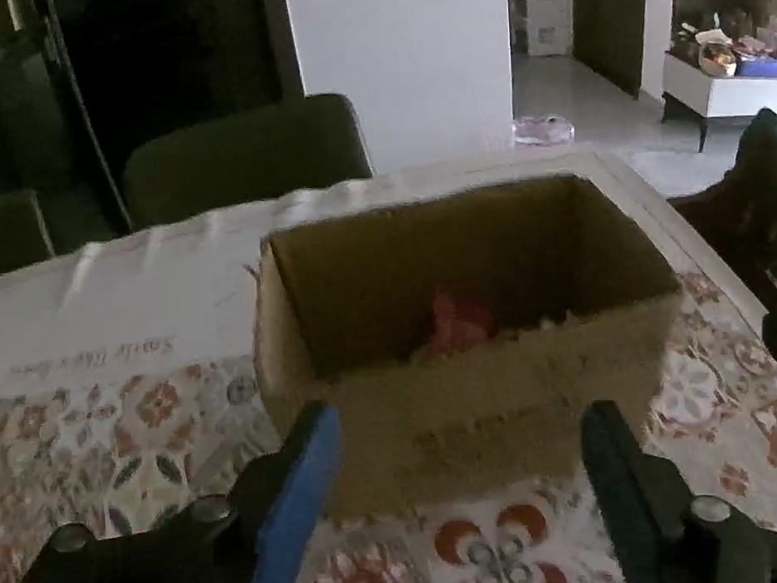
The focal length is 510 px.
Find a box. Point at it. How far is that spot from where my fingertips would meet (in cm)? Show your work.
Where the fingertips would meet: pixel (459, 414), depth ≈ 13.1 cm
Box: pixel (583, 294), depth ≈ 41.2 cm
Ahead = object depth - fingertip depth = 41.2 - 13.1 = 28.1 cm
Right of the fingertips ≈ 10.1 cm
Down from the fingertips ≈ -2.3 cm
Distance = √(ahead² + right² + down²) = √(28.1² + 10.1² + (-2.3)²) = 29.9 cm
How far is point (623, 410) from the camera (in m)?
0.316
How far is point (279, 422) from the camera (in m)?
0.242
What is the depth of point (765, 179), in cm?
62.6
